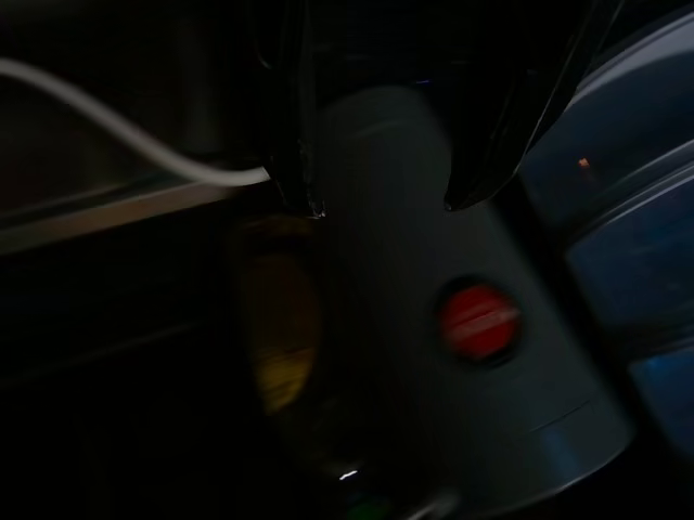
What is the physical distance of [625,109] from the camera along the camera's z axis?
324 mm

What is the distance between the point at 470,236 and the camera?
0.234 meters

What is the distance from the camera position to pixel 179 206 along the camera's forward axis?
34.0 cm

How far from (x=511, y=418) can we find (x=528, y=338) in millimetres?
41

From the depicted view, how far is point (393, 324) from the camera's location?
8.87 inches

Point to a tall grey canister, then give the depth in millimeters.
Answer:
(433, 326), 215 millimeters

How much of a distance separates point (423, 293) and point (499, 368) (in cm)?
5.2

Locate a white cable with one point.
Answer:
(129, 135)

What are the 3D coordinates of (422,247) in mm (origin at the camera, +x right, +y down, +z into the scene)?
(41, -11, 231)

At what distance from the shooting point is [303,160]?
3.51 inches

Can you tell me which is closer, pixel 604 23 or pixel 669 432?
pixel 604 23

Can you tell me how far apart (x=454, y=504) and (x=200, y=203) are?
0.907 feet

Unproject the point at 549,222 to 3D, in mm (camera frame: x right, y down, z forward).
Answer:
(180, -40, 373)

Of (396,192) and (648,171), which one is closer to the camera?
(396,192)

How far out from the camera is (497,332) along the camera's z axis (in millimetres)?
211

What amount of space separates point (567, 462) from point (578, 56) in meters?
0.191

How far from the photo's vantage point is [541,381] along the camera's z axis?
208mm

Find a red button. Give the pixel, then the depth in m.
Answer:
(477, 322), 0.212 m

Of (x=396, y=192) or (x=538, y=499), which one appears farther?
(x=396, y=192)

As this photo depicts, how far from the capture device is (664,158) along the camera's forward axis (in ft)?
0.991
